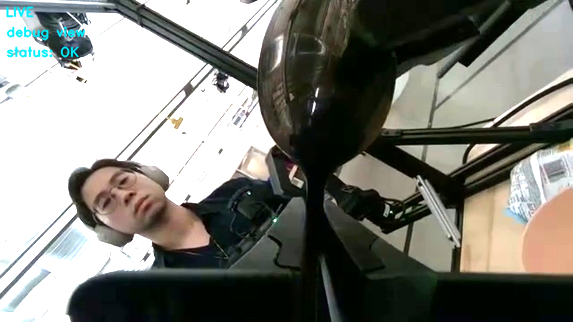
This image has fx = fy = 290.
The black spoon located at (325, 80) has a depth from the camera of 0.3 ft.
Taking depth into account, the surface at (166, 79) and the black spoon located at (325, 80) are 12.4 ft apart.
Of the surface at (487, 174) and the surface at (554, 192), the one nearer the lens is the surface at (554, 192).
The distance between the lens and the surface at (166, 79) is 11.3 ft.
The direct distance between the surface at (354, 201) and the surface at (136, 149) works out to 8.9 ft.
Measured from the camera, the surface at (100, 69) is 8.8 ft away.
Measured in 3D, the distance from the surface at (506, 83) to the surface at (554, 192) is 7.5 ft.
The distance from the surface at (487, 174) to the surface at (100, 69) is 10.3 ft.
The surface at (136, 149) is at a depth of 9.5 ft.
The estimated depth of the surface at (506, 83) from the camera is 7.0 ft.
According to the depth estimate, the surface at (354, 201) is 2.6 ft from the camera.
